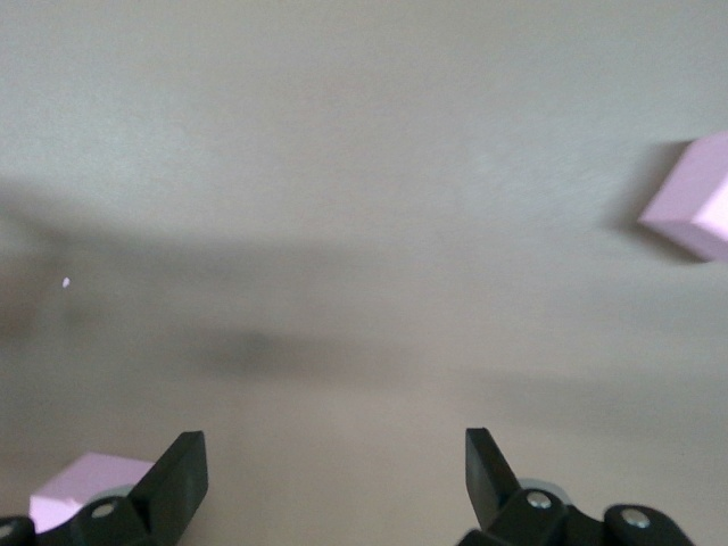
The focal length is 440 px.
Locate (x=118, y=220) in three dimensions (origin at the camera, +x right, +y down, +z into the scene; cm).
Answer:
(-18.7, -4.1, 33.0)

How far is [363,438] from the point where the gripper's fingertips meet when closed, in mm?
186

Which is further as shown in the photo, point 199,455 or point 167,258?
point 167,258

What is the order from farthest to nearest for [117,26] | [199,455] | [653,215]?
[117,26]
[653,215]
[199,455]

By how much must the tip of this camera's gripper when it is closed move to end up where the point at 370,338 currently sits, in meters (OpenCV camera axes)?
(0.013, -0.013, 0.162)

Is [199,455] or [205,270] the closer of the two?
[199,455]

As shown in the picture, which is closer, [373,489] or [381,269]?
[381,269]

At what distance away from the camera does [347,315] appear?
1.065 ft

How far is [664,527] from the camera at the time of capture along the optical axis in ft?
0.30

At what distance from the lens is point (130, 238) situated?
331mm

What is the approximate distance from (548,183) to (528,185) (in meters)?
0.01

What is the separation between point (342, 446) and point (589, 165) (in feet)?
0.89

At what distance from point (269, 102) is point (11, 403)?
323 millimetres

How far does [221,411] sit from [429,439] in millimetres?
163

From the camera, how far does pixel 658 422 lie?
12.44 inches

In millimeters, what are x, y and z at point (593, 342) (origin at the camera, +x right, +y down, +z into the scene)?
(161, 49, 312)

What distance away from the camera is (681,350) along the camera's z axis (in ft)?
1.01

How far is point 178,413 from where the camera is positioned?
1.142ft

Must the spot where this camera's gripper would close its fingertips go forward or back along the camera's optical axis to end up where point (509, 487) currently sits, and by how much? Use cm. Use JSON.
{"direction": "back", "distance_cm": 5.0}

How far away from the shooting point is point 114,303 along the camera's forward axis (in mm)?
340

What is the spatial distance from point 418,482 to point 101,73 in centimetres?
38.5

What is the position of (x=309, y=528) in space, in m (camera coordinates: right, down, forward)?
(-0.046, 0.204, 0.352)

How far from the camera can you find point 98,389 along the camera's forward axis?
0.35 metres

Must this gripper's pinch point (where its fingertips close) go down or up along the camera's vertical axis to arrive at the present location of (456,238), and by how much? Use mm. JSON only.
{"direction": "up", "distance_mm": 85}

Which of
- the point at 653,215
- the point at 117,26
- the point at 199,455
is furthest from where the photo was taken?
the point at 117,26

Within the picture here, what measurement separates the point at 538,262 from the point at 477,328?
0.06m

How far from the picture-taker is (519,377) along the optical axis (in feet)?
1.05
